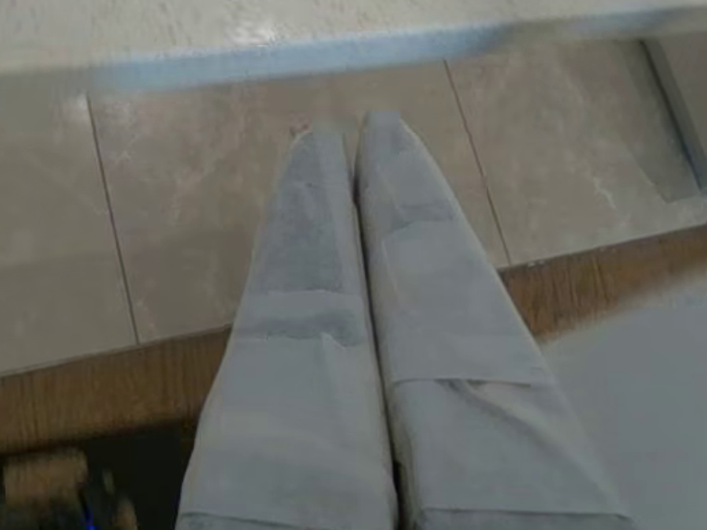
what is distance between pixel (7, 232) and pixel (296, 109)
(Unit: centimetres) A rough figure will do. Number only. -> 49
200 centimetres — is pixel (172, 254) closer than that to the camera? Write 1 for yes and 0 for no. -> 1
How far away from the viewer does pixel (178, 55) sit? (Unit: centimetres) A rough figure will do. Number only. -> 41
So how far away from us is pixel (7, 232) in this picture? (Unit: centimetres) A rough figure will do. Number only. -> 122
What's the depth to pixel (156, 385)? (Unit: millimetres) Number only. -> 1240
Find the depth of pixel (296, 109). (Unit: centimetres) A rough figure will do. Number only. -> 142
